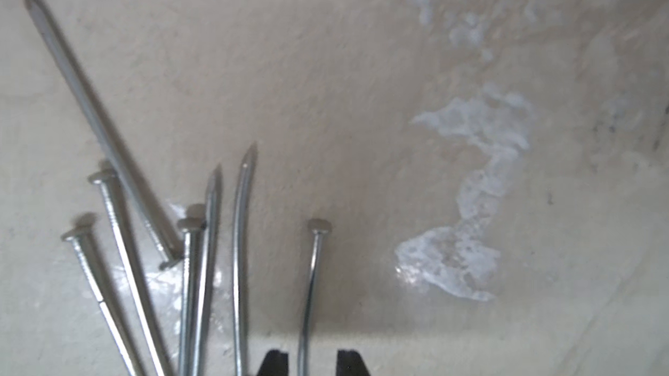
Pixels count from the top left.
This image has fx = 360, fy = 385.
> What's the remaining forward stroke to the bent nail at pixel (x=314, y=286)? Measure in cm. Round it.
2 cm.
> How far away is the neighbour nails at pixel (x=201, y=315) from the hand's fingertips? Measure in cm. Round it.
4 cm.
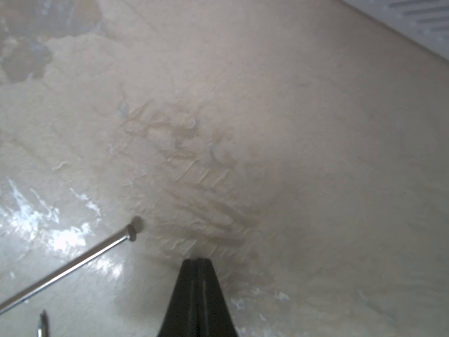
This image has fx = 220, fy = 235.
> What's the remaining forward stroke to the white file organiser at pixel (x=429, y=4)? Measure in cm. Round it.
3 cm.
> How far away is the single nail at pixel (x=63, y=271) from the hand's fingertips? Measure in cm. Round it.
6 cm.
